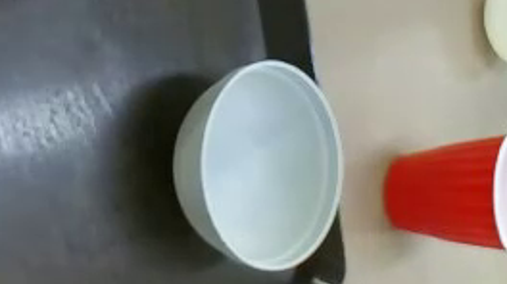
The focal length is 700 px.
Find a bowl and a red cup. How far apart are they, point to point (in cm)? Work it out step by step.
Bowl: pixel (258, 150), depth ≈ 42.7 cm
Red cup: pixel (475, 192), depth ≈ 47.7 cm
Offset across the image ≈ 15.3 cm
Depth offset = 47.7 - 42.7 = 5.0 cm
Total distance = √(offset across the image² + depth offset²) = √(15.3² + 5.0²) = 16.1 cm
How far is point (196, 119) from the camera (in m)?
0.372
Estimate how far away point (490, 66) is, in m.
0.749
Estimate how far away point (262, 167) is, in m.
0.429
